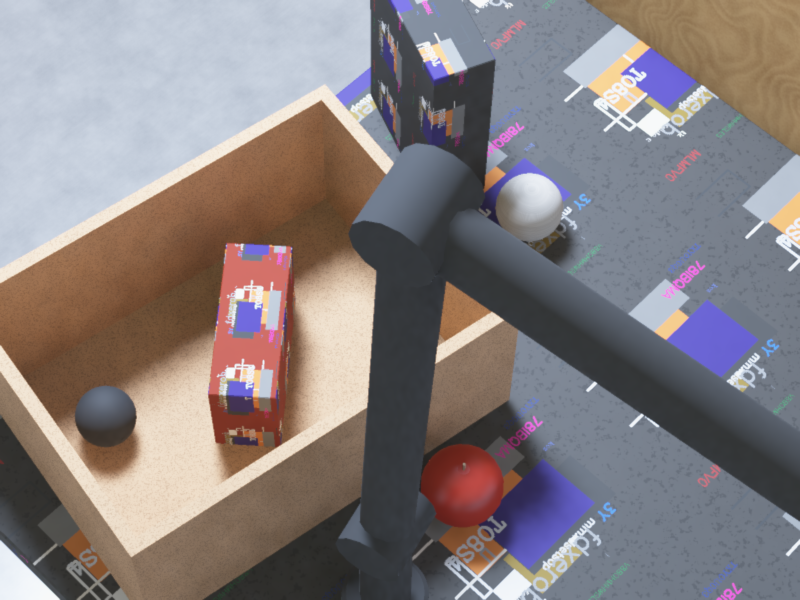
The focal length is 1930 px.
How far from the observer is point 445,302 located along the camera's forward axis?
180.7cm

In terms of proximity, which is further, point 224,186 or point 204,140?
point 204,140

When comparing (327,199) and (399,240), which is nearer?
(399,240)

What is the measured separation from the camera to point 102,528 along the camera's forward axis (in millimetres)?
1627

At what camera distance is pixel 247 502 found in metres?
1.632

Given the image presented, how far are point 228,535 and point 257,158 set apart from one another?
1.205 ft

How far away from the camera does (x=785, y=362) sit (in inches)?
73.25

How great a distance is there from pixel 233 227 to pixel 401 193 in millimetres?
761

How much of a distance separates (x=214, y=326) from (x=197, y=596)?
282 millimetres

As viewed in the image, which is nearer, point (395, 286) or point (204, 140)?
point (395, 286)

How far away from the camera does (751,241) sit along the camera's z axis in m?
1.930

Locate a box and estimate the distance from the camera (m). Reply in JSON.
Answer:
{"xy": [252, 345], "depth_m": 1.747}

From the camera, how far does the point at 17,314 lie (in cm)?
175.3

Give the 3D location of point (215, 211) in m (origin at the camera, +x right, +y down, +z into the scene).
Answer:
(-0.175, -0.084, 1.834)

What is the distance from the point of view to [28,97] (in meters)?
3.047

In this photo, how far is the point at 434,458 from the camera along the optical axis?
174.2 centimetres

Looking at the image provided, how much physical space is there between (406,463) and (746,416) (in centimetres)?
34.5

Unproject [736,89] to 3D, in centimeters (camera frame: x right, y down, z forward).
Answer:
(34.8, -21.7, 199.7)
